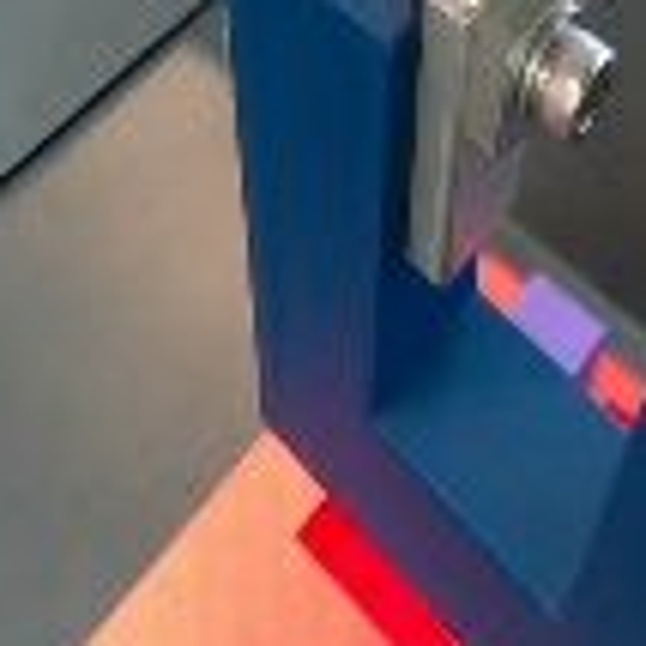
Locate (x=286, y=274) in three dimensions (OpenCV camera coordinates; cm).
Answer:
(-0.6, -0.6, 16.4)

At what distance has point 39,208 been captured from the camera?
0.504 m

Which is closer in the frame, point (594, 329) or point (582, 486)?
point (582, 486)

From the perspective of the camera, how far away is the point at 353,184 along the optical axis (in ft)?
0.442

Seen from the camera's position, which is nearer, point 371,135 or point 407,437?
point 371,135

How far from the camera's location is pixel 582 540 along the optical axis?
0.161m

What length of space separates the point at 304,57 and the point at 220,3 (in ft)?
1.531

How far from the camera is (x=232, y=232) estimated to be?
1.622ft

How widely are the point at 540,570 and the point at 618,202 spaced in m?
0.311

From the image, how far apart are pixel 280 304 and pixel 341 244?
0.029m

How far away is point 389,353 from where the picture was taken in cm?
16.4

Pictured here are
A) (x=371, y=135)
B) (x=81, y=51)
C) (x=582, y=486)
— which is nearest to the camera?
(x=371, y=135)

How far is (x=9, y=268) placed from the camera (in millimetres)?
486

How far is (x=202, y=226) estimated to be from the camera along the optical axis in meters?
0.496

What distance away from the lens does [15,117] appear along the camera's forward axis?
0.514 meters

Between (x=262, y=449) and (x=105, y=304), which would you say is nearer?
(x=262, y=449)

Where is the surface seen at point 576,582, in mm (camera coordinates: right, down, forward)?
(39, 30, 146)

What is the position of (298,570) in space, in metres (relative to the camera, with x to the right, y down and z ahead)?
(-0.009, 0.069, 0.350)

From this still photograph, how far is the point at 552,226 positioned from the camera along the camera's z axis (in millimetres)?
474

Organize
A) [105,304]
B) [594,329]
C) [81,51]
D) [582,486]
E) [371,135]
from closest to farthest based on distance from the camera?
[371,135] → [582,486] → [594,329] → [105,304] → [81,51]

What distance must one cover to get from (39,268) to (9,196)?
0.045 meters

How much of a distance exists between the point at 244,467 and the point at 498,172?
24.7 centimetres

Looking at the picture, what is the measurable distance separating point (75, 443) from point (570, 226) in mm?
252
